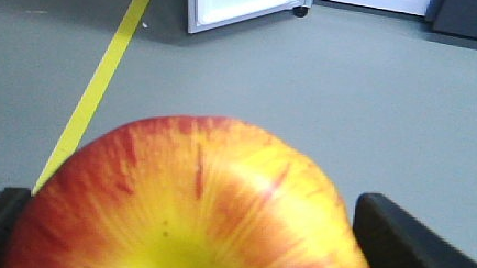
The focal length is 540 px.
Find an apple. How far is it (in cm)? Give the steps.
Location: (187, 256)
Endpoints: (9, 246), (357, 246)
Apparent size = 357 - 9 = 348 px
True size: about 6.2 cm
Depth = focal length * true size / apparent size = 540 * 6.2 / 348 = 9.6 cm
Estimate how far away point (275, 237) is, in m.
0.093
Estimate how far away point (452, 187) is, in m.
1.335
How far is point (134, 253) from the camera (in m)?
0.093
